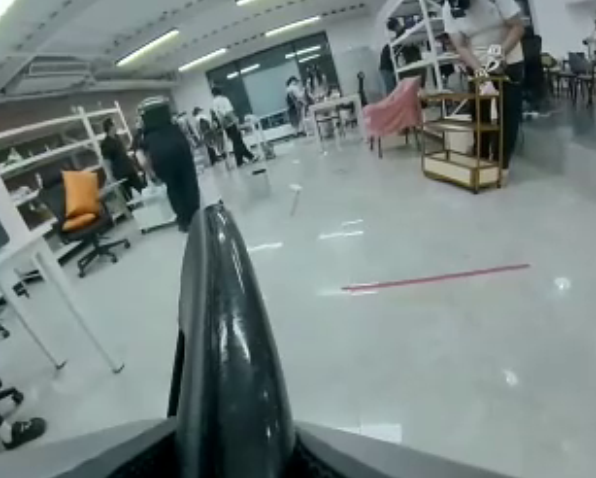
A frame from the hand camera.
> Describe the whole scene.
This is a bright indoor workspace with a shiny pale floor and strip lights on the ceiling. Several people stand around the room near shelves, tables and a tiered cart, and a dark gripper finger points into the view from below.
> distance camera the thin backrest at pixel [80, 193]
Round it.
2.5 m
> camera to the surface at [74, 49] distance pls
Round it.
3.3 m
> Who's closer to the camera, the surface at [445, 193] or the surface at [200, 76]?
the surface at [445, 193]
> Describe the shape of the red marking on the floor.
It is a long, thin, straight strip.
> What distance separates the surface at [397, 389] from the camera? Round it.
0.9 m
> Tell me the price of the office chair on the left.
Can't tell from the photo.
